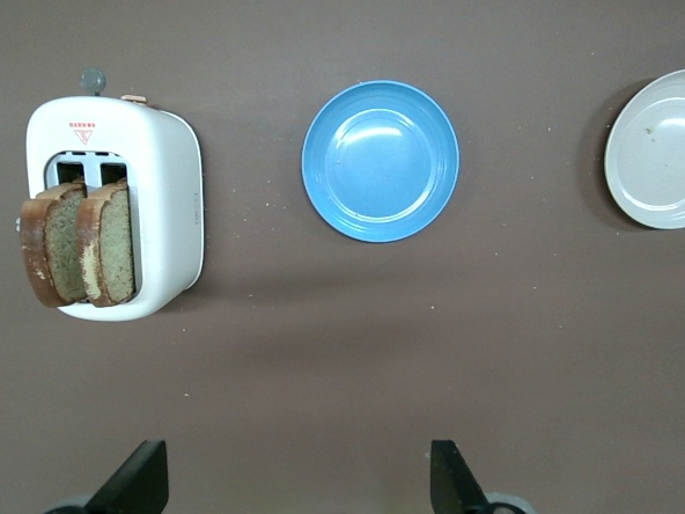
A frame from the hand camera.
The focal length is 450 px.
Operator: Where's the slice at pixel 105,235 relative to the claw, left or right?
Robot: left
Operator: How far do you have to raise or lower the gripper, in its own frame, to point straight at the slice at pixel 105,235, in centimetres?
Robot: 8.1 up
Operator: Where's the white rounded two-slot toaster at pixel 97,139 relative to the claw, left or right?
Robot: left
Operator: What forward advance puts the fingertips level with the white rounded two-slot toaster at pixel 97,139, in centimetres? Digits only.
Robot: 27.1
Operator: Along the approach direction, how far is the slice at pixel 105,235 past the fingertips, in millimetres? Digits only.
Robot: 231
